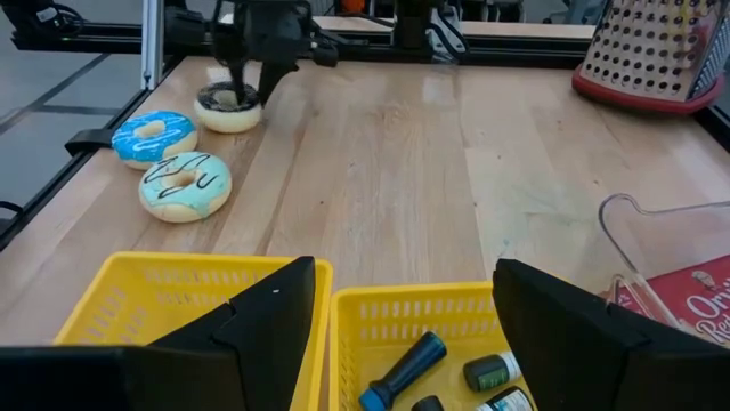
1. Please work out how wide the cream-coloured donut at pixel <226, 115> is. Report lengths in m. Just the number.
0.076
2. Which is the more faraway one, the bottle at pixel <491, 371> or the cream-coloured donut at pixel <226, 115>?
cream-coloured donut
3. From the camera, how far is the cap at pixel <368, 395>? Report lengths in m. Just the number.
0.222
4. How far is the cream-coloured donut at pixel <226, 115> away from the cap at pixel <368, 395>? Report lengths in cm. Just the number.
34.3
